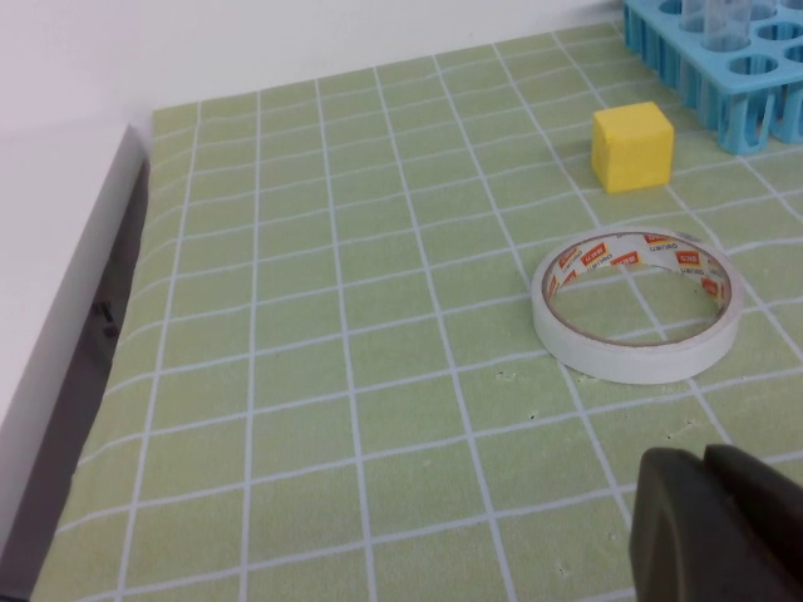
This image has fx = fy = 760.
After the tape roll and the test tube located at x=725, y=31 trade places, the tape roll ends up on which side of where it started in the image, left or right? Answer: right
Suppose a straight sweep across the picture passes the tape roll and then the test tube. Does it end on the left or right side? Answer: right
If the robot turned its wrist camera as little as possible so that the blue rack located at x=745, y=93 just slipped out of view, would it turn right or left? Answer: left
